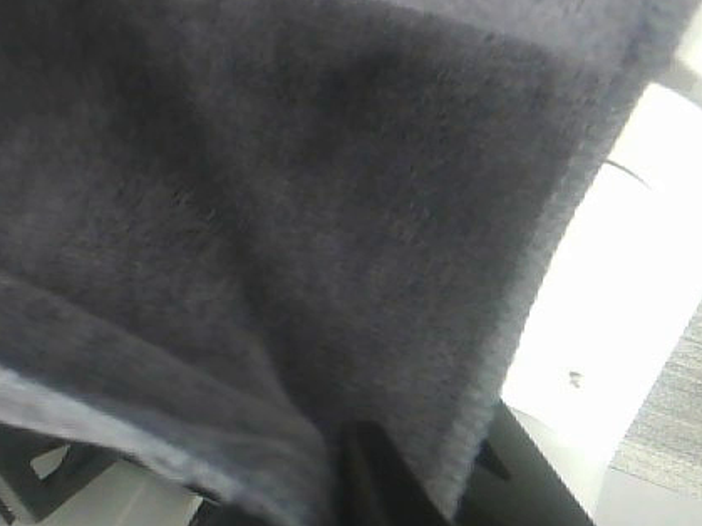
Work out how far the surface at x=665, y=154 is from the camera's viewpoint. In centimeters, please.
Its depth is about 31.6cm.

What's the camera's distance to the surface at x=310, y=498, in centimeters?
I'd estimate 9.6cm.

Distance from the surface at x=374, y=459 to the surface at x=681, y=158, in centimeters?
Roughly 25.0cm in a straight line.

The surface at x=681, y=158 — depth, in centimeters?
The surface at x=681, y=158 sits about 31.6cm away.

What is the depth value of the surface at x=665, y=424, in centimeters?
I'd say 156.2cm.

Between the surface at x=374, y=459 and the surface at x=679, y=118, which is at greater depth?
The surface at x=679, y=118 is farther.

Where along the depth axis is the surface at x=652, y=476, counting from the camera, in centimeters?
The surface at x=652, y=476 sits about 168.8cm away.

